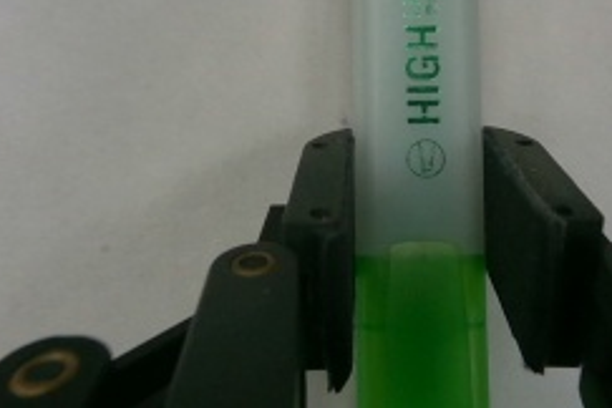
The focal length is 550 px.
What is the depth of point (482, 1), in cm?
12.8
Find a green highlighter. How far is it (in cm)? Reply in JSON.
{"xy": [421, 343], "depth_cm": 8.2}
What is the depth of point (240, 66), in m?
0.12
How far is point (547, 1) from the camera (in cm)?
13.0
